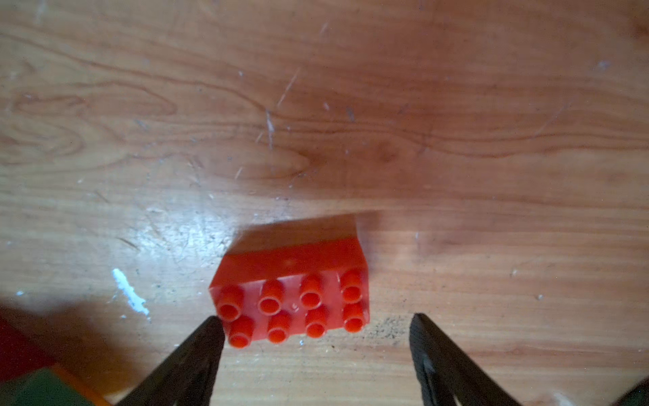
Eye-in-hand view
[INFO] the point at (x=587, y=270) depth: 12.4 cm
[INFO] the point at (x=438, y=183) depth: 9.9 cm
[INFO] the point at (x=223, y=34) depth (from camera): 7.5 cm
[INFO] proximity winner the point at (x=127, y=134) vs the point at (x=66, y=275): The point at (x=127, y=134)
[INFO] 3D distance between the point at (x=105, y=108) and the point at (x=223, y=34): 4.9 cm
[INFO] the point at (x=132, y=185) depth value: 9.2 cm
